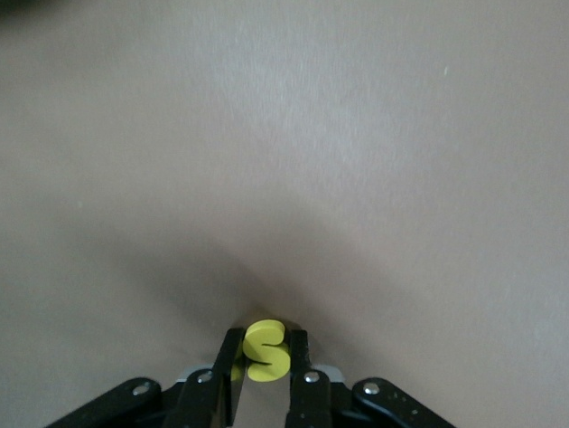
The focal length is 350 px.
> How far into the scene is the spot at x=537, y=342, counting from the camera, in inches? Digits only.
6.2
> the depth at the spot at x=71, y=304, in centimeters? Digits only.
15.3
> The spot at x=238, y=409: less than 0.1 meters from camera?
No.
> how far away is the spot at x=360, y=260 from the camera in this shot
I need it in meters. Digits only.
0.153
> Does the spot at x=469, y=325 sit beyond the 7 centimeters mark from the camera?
Yes.
